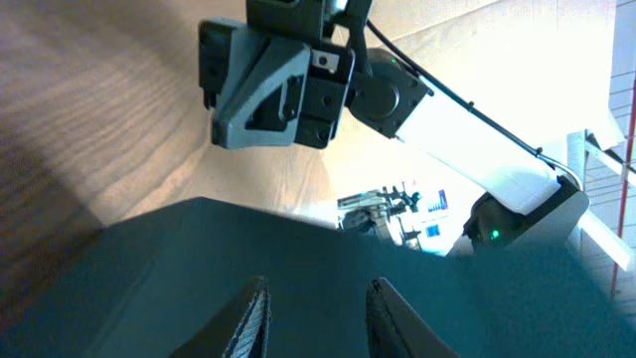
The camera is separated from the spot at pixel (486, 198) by 40 centimeters.
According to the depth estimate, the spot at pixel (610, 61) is 80 centimeters from the camera.
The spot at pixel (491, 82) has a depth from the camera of 84 centimeters.
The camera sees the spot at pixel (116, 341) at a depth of 14 centimeters.
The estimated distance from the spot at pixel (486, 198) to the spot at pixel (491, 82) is 58 centimeters.
